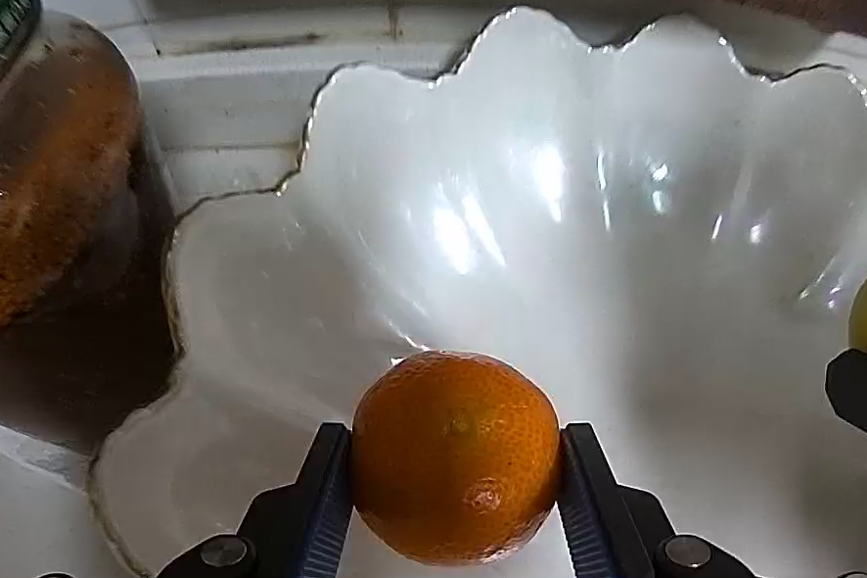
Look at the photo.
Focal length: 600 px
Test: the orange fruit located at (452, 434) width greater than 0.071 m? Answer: No.
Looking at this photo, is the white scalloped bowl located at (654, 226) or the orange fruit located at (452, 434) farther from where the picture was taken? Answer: The white scalloped bowl.
